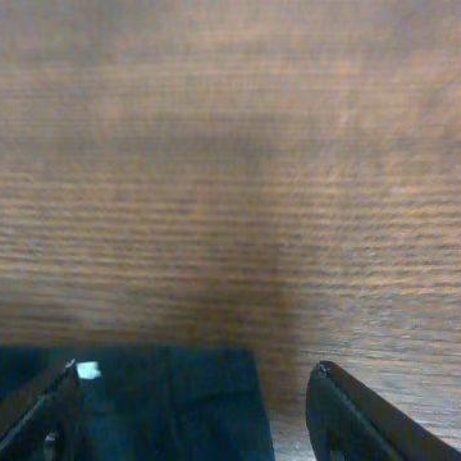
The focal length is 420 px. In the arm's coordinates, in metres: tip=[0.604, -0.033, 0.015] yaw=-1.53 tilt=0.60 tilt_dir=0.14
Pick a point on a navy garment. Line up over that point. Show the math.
Navy garment: at (173, 402)
Going straight down, the gripper lands at: (198, 367)
Error right in the picture ≈ -0.006 m
Error up in the picture ≈ -0.010 m
Picture right, in the arm's axes = (cos(yaw), sin(yaw)) = (cos(-1.53), sin(-1.53)) = (0.041, -0.999)
Picture up, in the arm's axes = (-sin(yaw), cos(yaw)) = (0.999, 0.041)
Move = error right · picture right + error up · picture up = -0.006 · (0.041, -0.999) + (-0.010) · (0.999, 0.041) = (-0.010, 0.006) m
Goal = tip + move = (0.604, -0.033) + (-0.010, 0.006) = (0.594, -0.027) m
Length of the move = √((-0.010)² + 0.006²) = 0.012 m
Lined up before moving (within 0.02 m)? 0.012 < 0.02, so yes
